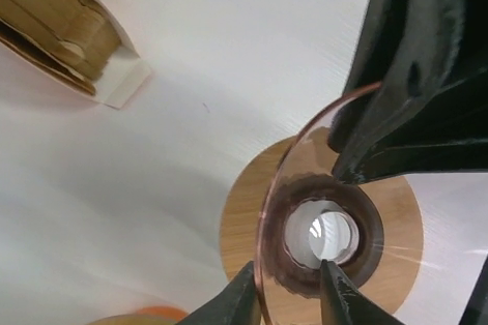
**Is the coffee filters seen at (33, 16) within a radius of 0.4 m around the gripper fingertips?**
Yep

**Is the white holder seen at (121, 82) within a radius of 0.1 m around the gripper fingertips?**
Nope

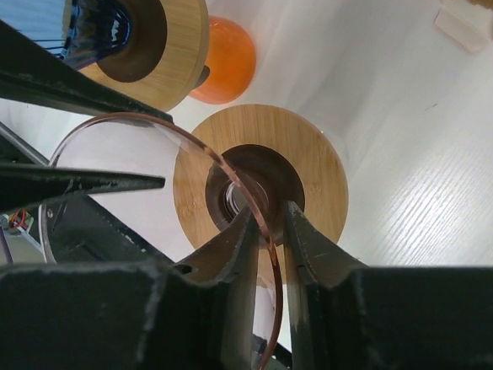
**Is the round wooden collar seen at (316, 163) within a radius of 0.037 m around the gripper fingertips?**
Nope

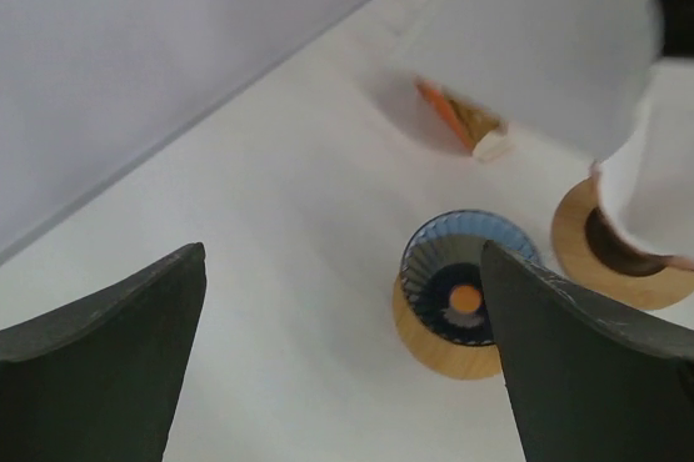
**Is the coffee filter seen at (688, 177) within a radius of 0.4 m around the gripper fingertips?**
Yep

